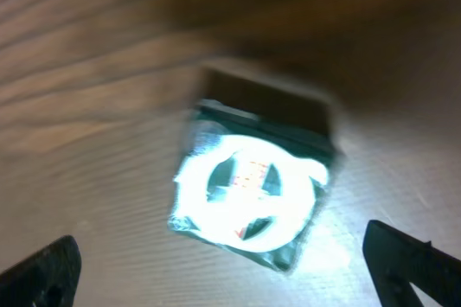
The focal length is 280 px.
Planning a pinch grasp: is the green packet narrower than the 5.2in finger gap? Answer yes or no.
yes
